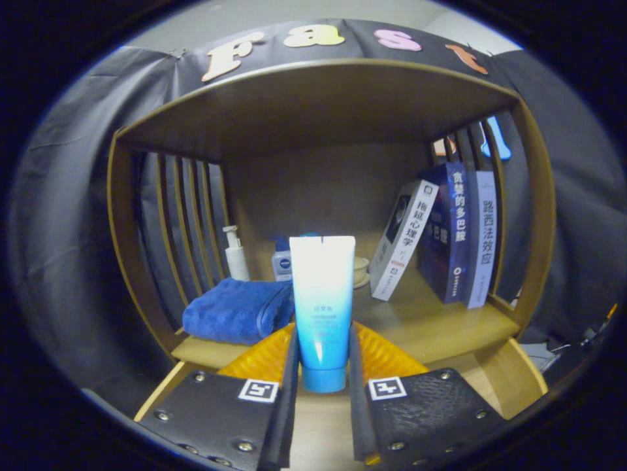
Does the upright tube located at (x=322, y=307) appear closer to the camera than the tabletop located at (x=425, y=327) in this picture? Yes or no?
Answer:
yes
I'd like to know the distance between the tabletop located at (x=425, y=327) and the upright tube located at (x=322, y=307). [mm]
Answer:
238
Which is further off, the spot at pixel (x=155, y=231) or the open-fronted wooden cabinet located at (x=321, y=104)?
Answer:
spot at pixel (x=155, y=231)
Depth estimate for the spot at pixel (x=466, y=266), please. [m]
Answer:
0.27
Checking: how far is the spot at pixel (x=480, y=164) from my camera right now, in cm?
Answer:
25
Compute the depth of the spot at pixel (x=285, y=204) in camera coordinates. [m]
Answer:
0.51
